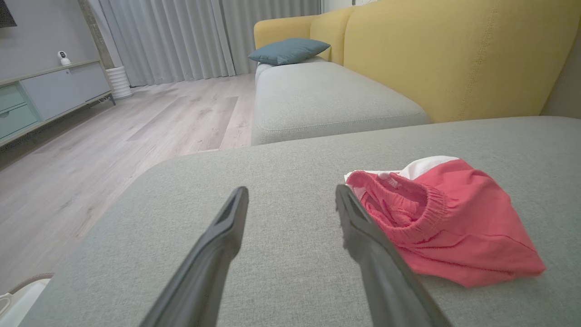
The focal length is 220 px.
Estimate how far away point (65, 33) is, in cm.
224.0
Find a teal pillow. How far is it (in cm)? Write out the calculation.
Pixel: (288, 49)
Endpoints: (249, 56), (330, 46)
Size in the image = sqrt((330 - 249)^2 + (56 - 46)^2) = 82 px
True size: about 64.9 cm
Distance = focal length * true size / size in the image = 220 * 64.9 / 82 = 174.1 cm
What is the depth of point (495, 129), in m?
0.44
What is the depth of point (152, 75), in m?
3.42
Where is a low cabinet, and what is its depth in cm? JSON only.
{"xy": [46, 95], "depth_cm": 169.8}
